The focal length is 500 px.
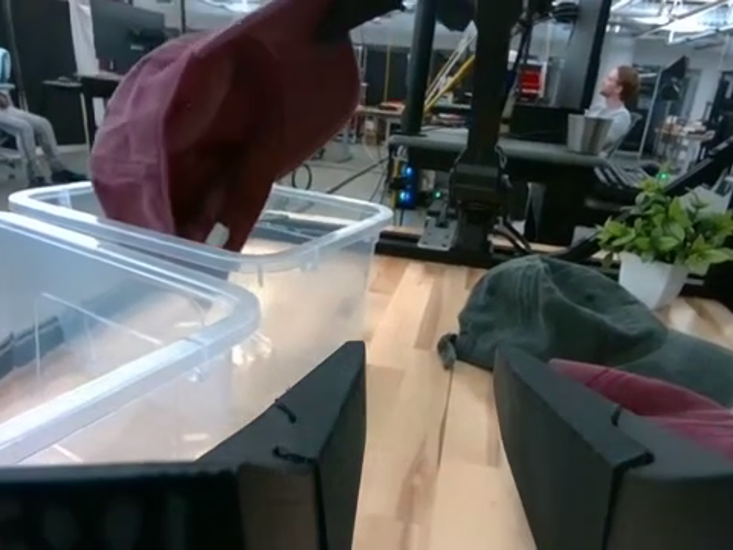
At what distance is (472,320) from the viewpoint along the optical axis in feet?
1.594

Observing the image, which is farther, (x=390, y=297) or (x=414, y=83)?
(x=414, y=83)

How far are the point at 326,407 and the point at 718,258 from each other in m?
0.638

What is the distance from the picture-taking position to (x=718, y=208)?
62.9 centimetres

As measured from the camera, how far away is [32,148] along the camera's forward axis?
3605mm

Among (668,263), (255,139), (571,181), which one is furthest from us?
(571,181)

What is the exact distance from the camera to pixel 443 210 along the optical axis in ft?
2.818

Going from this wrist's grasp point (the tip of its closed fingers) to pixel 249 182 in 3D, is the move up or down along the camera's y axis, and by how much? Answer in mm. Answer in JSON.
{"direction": "up", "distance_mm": 95}

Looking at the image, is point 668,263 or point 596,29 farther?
point 596,29

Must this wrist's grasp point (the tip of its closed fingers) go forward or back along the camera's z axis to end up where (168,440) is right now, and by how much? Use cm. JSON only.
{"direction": "forward", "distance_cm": 13.7}

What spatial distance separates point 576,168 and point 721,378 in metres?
0.656

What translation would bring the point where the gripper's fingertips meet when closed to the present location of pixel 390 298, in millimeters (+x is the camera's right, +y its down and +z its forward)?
(13, 9, 489)

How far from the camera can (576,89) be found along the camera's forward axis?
115.0 cm

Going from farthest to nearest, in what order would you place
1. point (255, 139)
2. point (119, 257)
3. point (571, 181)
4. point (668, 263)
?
point (571, 181), point (668, 263), point (255, 139), point (119, 257)

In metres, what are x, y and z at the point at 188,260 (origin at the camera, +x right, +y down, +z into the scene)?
(-0.106, -0.009, 0.301)

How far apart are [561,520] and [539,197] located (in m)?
1.048

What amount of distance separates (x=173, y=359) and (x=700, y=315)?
25.18 inches

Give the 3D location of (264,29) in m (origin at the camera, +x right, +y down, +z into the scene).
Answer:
(-0.075, -0.182, 0.372)

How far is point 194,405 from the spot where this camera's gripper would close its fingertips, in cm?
17.0

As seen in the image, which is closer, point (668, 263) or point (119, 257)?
point (119, 257)

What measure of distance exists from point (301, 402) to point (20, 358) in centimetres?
39.7

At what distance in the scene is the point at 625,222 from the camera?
0.639 m

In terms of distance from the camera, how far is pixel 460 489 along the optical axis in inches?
12.66

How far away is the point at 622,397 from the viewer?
33.6 centimetres

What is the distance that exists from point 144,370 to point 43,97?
4458 millimetres

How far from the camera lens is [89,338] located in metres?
0.326

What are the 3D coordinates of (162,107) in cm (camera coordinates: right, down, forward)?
(-13.4, -11.0, 33.2)
